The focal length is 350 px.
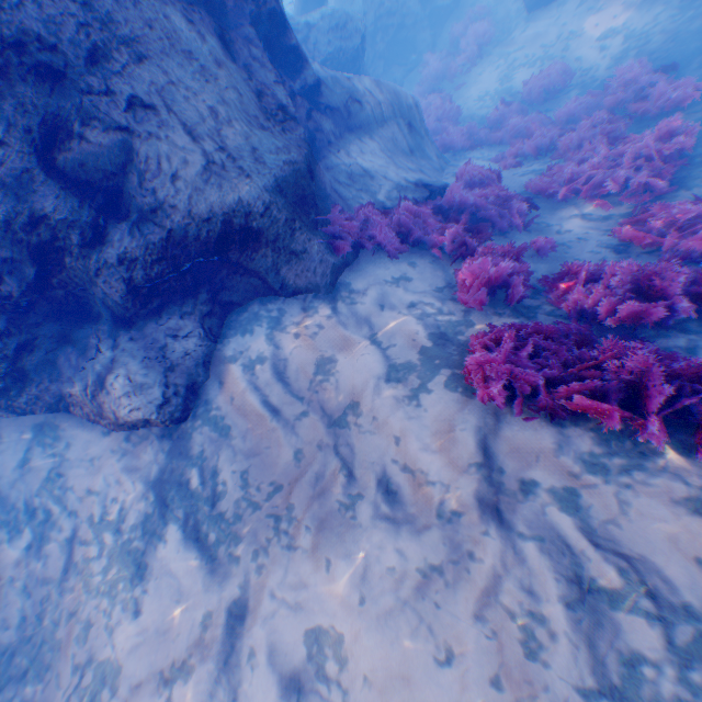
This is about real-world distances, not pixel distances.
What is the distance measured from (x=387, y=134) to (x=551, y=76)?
6.66 metres

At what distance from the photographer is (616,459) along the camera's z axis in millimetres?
2998

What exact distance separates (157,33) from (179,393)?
14.8ft

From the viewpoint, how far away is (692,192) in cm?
576

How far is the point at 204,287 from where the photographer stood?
5.61 m

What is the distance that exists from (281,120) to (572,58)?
1120 cm

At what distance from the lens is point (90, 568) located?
175 inches

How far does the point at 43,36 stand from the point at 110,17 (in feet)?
2.44

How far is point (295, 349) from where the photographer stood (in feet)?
16.9

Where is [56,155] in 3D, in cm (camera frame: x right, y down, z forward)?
(-340, -226, 405)

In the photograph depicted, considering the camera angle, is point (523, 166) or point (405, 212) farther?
point (523, 166)

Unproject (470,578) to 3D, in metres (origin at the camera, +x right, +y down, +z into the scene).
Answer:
(0.97, 1.85, 2.85)

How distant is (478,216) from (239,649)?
7049mm

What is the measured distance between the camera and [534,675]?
2.39 meters

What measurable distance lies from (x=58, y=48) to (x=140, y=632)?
6345mm

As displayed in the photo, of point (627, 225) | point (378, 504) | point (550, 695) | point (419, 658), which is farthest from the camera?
point (627, 225)

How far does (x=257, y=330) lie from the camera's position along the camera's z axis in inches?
218

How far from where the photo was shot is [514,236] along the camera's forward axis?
20.8 feet

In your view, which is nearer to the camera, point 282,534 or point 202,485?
point 282,534

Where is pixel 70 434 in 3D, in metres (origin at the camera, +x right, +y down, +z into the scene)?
(-4.35, 1.30, 5.45)

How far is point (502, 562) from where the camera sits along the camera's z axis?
2.83 meters

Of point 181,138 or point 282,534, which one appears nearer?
point 282,534

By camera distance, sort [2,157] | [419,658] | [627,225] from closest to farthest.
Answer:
1. [419,658]
2. [2,157]
3. [627,225]
